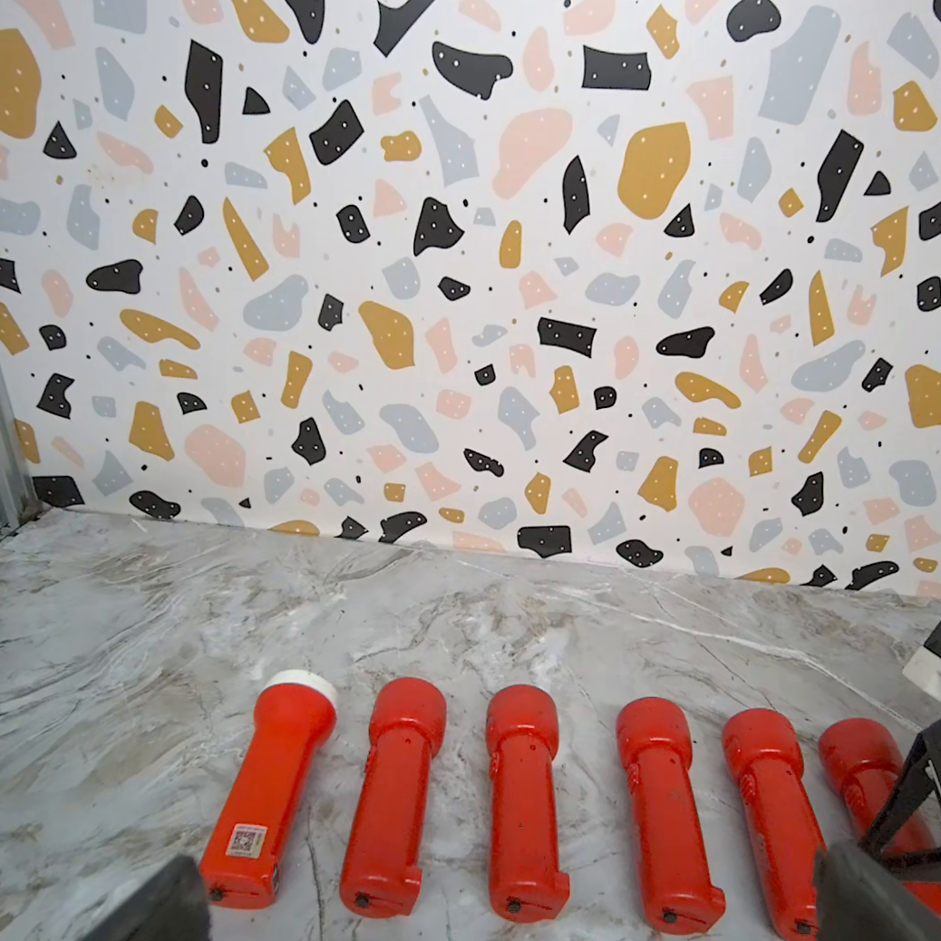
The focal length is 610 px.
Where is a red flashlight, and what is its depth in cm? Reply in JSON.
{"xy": [297, 703], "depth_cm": 35.0}
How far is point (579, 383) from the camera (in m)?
0.572
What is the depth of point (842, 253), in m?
0.525
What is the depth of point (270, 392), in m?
0.571
